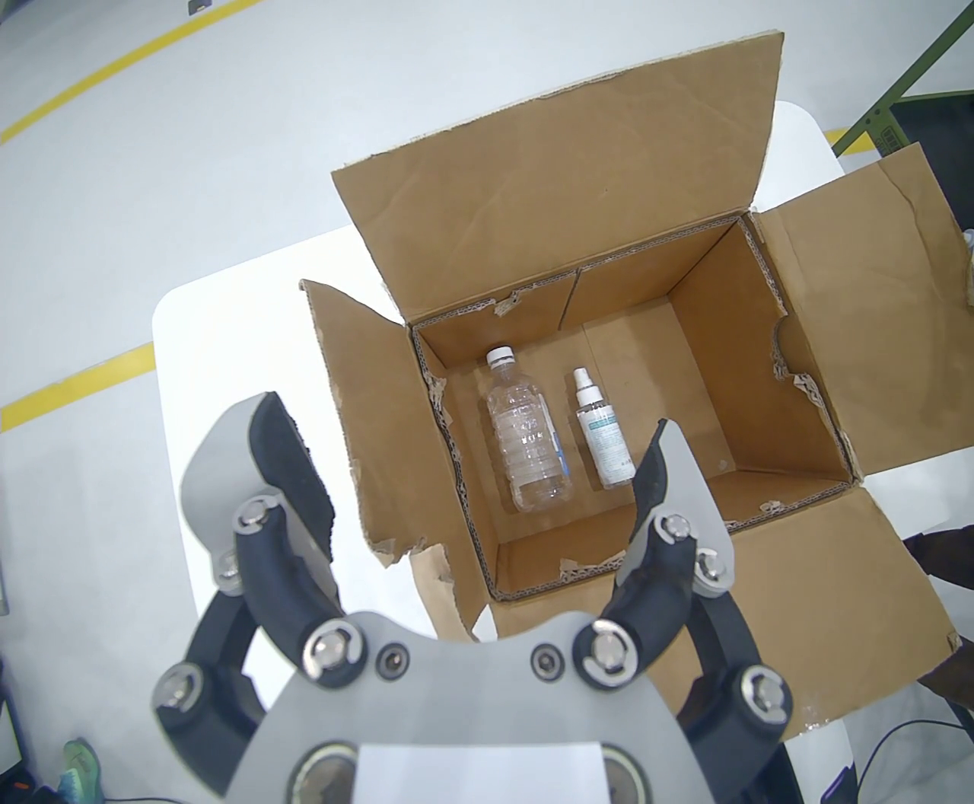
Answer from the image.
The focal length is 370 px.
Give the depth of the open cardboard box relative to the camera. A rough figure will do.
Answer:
12 inches
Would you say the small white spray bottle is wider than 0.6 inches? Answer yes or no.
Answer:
yes
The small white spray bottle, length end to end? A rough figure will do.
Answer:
5 inches
